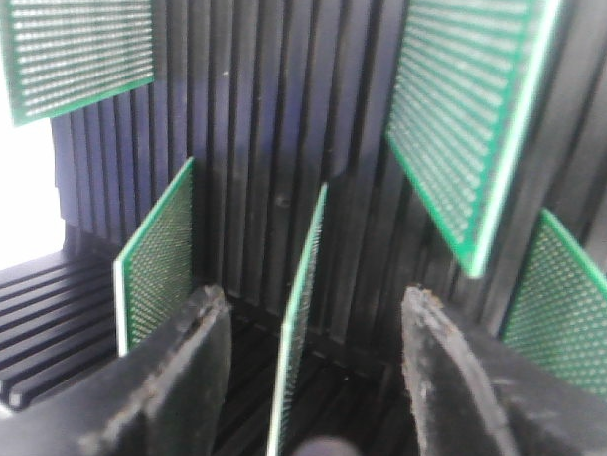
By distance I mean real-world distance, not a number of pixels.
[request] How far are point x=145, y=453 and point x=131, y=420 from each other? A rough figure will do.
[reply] 4 millimeters
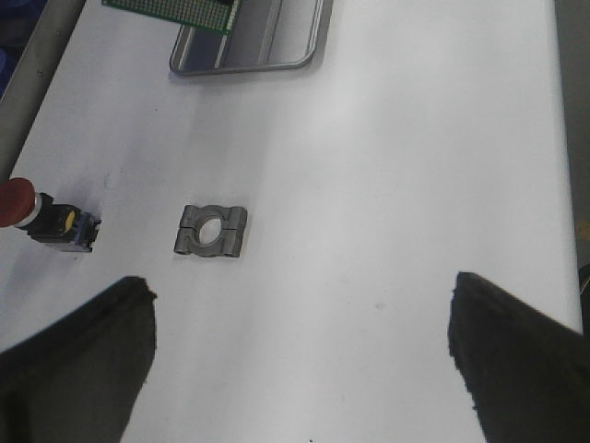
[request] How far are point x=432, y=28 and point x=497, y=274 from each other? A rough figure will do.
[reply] 207 millimeters
